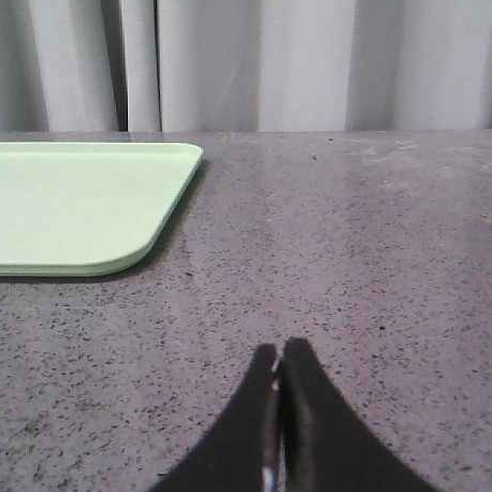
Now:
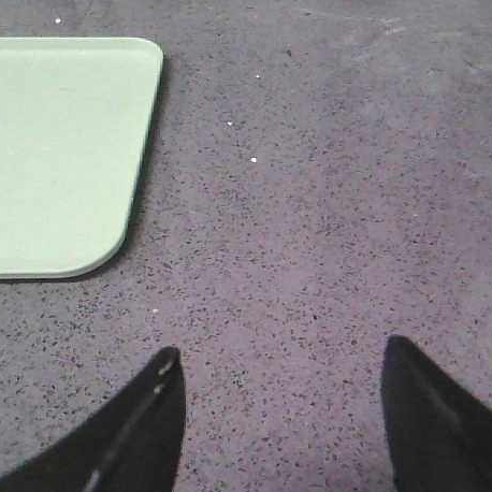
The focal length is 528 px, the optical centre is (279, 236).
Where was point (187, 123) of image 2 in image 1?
[219, 192]
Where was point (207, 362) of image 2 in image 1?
[222, 339]
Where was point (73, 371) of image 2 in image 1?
[78, 343]
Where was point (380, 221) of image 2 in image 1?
[405, 249]
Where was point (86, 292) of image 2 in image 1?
[104, 290]
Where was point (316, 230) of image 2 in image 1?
[340, 253]
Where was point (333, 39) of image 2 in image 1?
[354, 151]
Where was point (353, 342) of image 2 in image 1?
[382, 327]
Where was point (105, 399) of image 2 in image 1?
[108, 364]
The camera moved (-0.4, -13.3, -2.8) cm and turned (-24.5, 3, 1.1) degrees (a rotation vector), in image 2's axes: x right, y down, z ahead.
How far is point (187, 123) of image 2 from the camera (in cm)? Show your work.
In image 1: (219, 192)
Lens distortion: small
With the camera's turn undone = (219, 192) rotated by (24.5, -3, -1.1) degrees = (176, -60)
Disparity in y = -60 - 123 = -183 px
Pixels from centre = -60 - 236 = -296 px
Depth = (focal length * move down - pixels from centre * move ahead) / disparity = (528 * (-13.3) - (-296) * (-2.8)) / (-183) = (-7022.4 - 828.8) / (-183) = -7851.2 / (-183) = 42.9 cm
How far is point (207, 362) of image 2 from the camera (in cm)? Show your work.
In image 1: (222, 339)
Lens distortion: small
With the camera's turn undone = (222, 339) rotated by (24.5, -3, -1.1) degrees = (193, 111)
Disparity in y = 111 - 362 = -251 px
Pixels from centre = 111 - 236 = -125 px
Depth = (focal length * move down - pixels from centre * move ahead) / disparity = (528 * (-13.3) - (-125) * (-2.8)) / (-251) = (-7022.4 - 350) / (-251) = -7372.4 / (-251) = 29.4 cm
